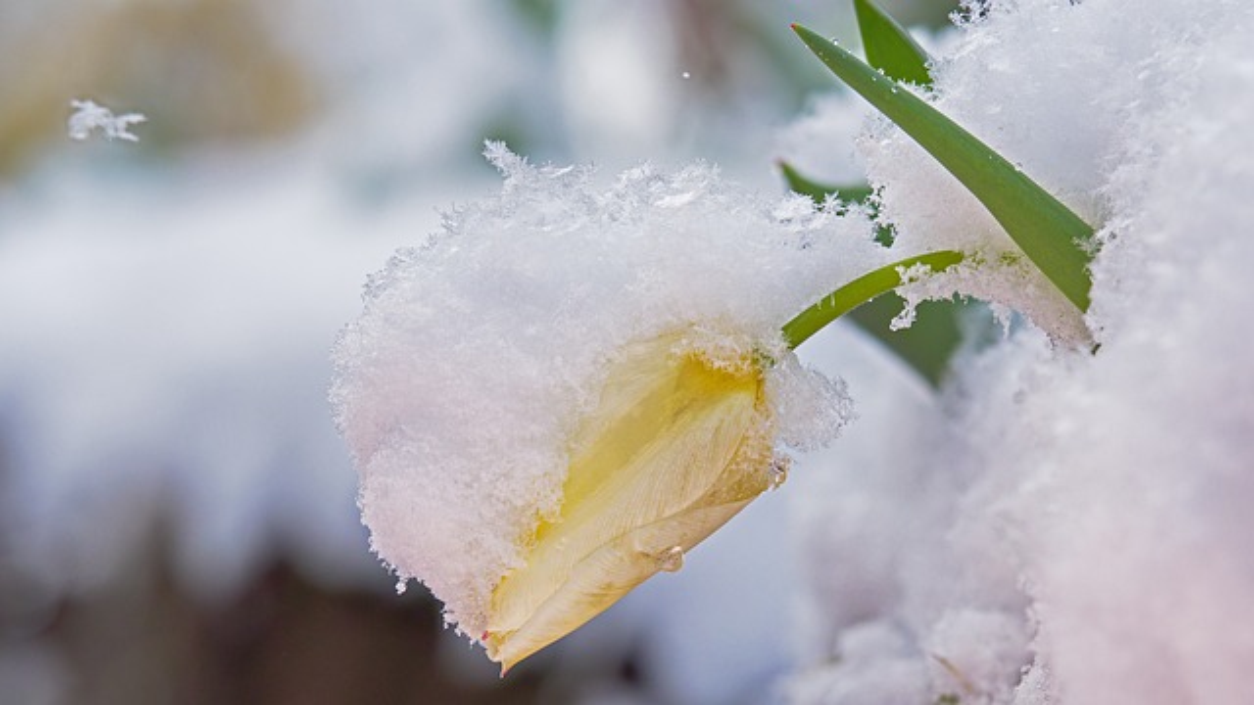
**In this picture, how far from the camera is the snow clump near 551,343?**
26.9 centimeters

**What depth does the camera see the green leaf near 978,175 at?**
27.5 centimeters

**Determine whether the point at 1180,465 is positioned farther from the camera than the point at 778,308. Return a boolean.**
false

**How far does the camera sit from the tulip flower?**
27.1 centimeters

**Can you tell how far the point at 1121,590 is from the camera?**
21.6 centimeters

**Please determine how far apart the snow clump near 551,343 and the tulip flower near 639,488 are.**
2.2 centimeters

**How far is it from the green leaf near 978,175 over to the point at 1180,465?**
7.2 centimeters

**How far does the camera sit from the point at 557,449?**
26.7 centimeters

